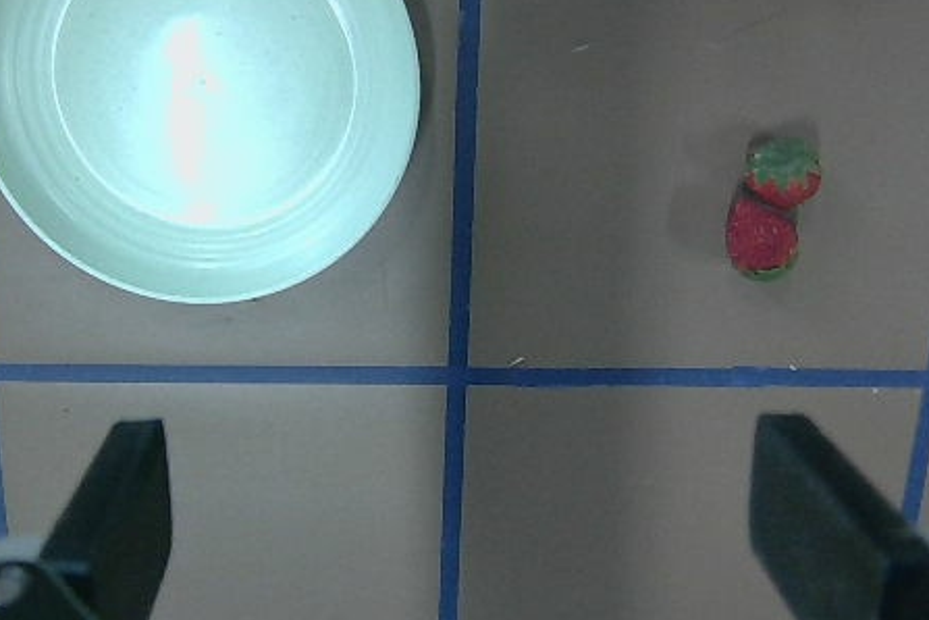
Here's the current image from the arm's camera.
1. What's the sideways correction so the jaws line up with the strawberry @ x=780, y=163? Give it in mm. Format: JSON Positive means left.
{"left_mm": -157}
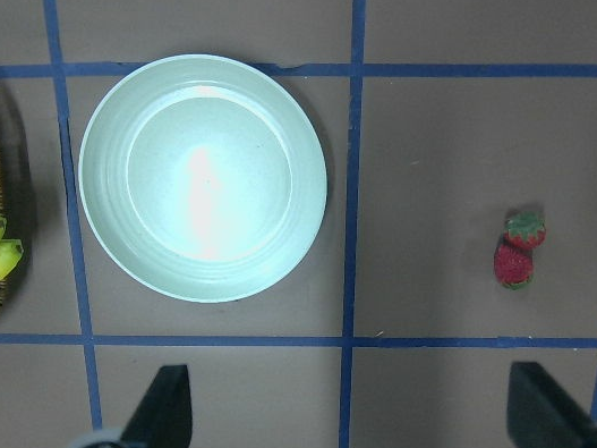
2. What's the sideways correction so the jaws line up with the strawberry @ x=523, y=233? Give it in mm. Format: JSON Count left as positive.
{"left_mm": -156}
